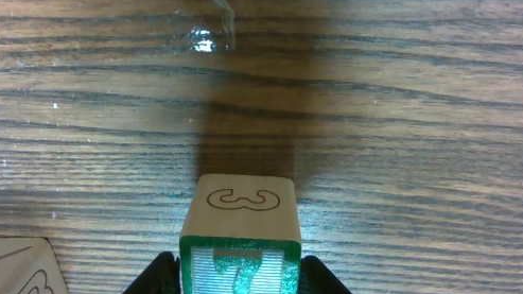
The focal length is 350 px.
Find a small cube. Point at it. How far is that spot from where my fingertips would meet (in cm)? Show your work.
Where the fingertips would meet: pixel (246, 272), depth: about 9.5 cm
Small cube: pixel (240, 238), depth: about 8.1 cm
Ahead = object depth - fingertip depth = 8.1 - 9.5 = -1.4 cm
Right of the fingertips: about -0.2 cm
Down from the fingertips: about -1.3 cm
Straight-line distance = sqrt(ahead^2 + right^2 + down^2) = sqrt((-1.4)^2 + (-0.2)^2 + (-1.3)^2) = 1.9 cm
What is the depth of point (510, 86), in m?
0.093
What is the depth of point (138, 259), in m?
0.126
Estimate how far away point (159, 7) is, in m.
0.090
